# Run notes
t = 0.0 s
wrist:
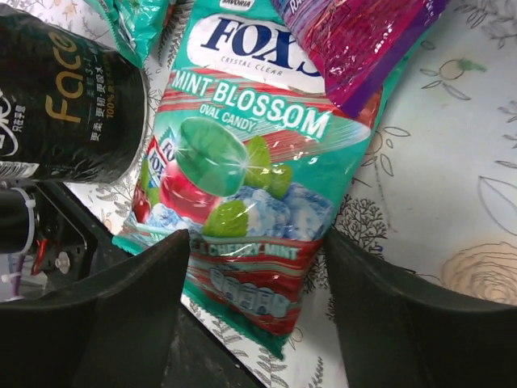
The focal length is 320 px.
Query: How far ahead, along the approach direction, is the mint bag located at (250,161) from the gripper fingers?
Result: ~1.8 cm.
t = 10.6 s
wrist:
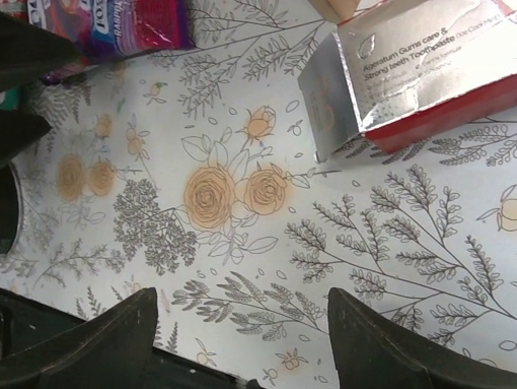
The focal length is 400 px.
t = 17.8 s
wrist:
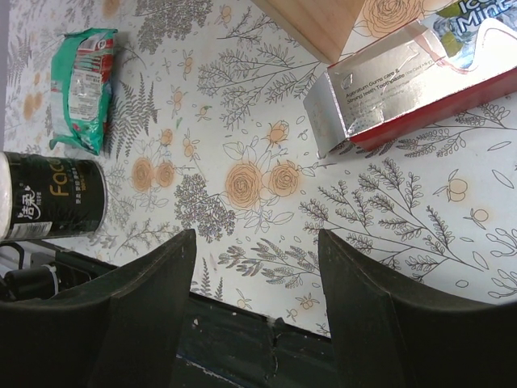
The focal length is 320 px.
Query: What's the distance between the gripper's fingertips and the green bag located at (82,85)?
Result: ~34.9 cm.
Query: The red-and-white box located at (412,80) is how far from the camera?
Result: ~16.6 cm.
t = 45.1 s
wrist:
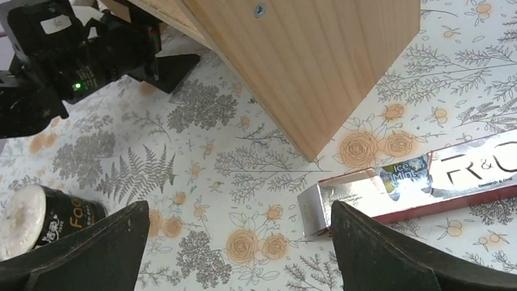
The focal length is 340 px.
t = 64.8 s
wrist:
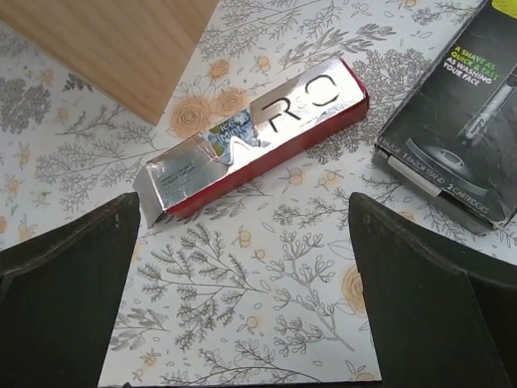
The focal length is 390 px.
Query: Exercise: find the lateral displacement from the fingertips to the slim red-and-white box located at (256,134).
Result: Right by 0.9 cm.
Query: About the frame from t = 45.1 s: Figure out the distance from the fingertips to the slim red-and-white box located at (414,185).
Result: ~21.4 cm.
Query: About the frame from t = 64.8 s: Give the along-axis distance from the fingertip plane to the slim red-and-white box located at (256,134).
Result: ~13.3 cm.
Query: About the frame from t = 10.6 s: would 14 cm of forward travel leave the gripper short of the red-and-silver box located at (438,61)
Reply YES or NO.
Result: NO.
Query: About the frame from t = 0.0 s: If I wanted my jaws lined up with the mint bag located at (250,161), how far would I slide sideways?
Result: Left by 0.2 cm.
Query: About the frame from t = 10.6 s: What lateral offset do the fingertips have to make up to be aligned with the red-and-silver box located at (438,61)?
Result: Right by 7.1 cm.
